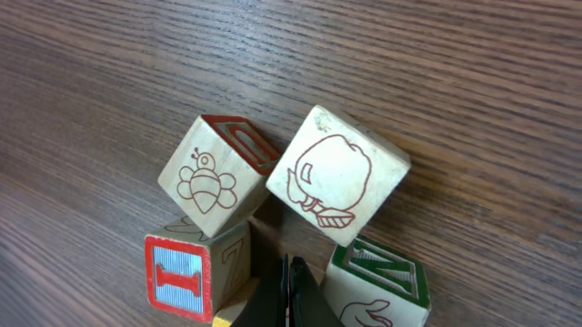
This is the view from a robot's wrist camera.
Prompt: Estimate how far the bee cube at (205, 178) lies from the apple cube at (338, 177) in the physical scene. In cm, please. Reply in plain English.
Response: I get 4 cm.

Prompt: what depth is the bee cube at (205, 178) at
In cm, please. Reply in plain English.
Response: I'd estimate 10 cm.

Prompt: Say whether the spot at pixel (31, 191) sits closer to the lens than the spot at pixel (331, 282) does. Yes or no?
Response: no

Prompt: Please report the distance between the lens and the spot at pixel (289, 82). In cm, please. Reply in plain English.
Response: Around 11 cm.

